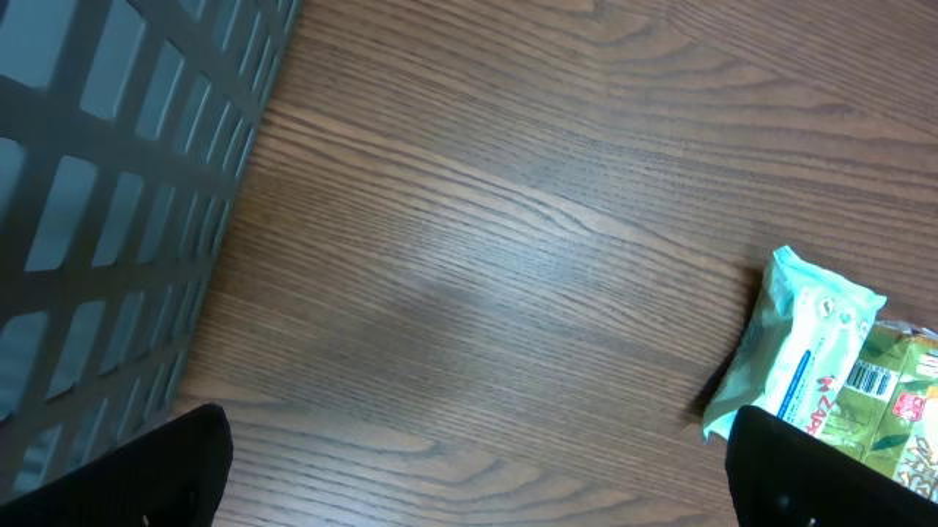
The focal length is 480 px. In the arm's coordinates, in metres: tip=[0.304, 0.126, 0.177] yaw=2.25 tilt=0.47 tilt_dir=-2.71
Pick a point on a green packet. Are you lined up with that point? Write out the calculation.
Green packet: pixel (812, 319)
Where the gripper would land: (430, 321)
Offset right in the picture ≈ 0.219 m
Offset up in the picture ≈ 0.003 m
Picture right, in the arm's axes = (cos(yaw), sin(yaw)) = (cos(2.25), sin(2.25)) = (-0.628, 0.778)
Picture up, in the arm's axes = (-sin(yaw), cos(yaw)) = (-0.778, -0.628)
Move = offset right × picture right + offset up × picture up = 0.219 × (-0.628, 0.778) + 0.003 × (-0.778, -0.628) = (-0.140, 0.168) m
Goal = tip + move = (0.304, 0.126) + (-0.140, 0.168) = (0.164, 0.294) m
Length of the move = √((-0.140)² + 0.168²) = 0.219 m
Lined up (within 0.02 m)? 0.219 ≥ 0.02, so no
